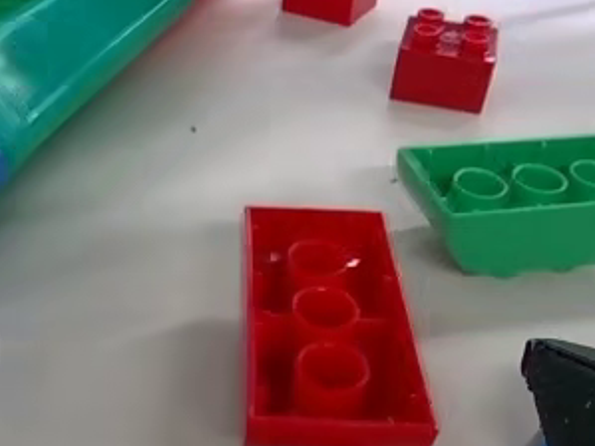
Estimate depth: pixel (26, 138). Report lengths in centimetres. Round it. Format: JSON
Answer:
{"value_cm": 18}
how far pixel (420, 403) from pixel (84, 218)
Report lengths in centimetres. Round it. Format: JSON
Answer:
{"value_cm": 11}
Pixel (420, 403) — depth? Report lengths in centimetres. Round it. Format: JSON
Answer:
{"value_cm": 13}
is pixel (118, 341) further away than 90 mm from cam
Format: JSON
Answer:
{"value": true}
